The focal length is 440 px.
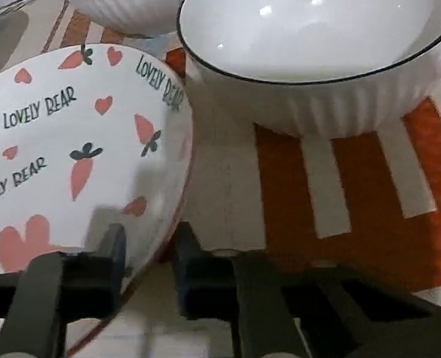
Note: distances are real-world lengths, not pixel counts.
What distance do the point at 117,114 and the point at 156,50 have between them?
68 mm

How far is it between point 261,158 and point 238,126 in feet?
0.08

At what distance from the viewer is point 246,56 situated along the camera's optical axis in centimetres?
20.7

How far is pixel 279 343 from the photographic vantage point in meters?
0.07

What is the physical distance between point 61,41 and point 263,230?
236 millimetres

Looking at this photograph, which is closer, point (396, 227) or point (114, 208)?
point (396, 227)

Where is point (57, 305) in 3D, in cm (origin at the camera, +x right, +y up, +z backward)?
(-2.8, -2.3, -7.4)

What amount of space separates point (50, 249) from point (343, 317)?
154 millimetres

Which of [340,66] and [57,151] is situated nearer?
[340,66]

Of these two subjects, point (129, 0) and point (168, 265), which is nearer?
point (168, 265)

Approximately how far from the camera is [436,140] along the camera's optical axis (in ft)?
0.58

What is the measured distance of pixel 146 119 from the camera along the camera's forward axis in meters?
0.21

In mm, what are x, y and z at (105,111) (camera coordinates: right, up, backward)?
(-62, 36, -233)

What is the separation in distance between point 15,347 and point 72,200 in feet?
0.51

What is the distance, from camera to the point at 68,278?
92 mm

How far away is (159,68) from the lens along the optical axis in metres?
0.21

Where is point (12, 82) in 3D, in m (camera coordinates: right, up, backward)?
(-0.127, 0.058, -0.251)

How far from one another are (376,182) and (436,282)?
49 millimetres

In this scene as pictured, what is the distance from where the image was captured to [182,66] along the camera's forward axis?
9.96 inches

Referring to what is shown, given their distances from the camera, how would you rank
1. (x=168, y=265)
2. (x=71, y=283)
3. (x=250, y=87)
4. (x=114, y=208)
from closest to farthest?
(x=71, y=283)
(x=250, y=87)
(x=168, y=265)
(x=114, y=208)

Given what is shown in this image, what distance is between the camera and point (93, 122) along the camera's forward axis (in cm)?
23.4

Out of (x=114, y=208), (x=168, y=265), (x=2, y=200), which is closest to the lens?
(x=168, y=265)

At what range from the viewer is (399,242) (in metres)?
0.15
